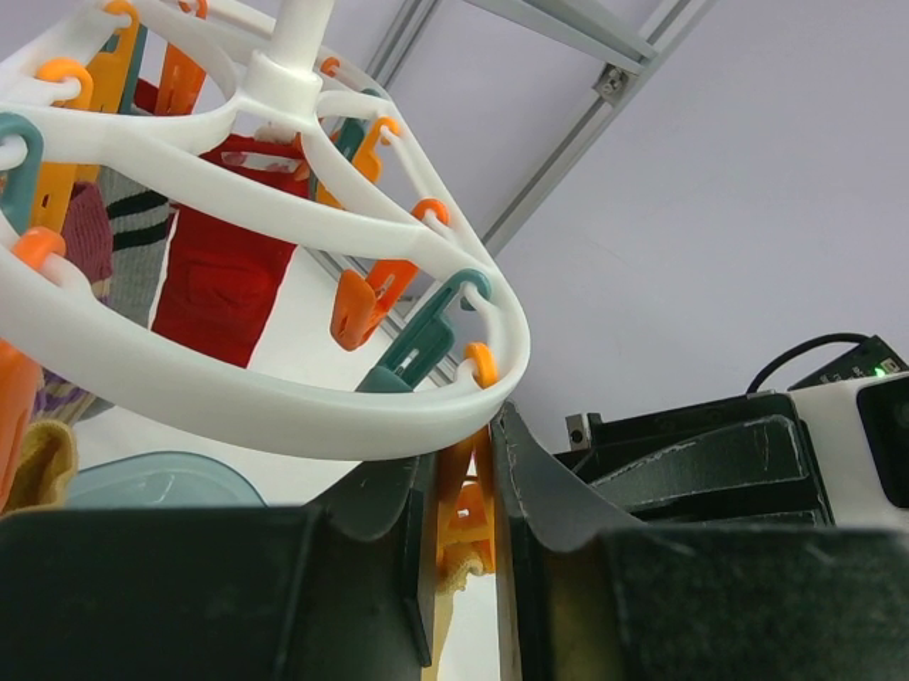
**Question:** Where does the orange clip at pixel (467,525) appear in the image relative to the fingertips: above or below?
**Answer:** Below.

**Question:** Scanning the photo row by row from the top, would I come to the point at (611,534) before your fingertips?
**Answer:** No.

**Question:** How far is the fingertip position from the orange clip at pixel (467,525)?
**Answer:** 3.1 centimeters.

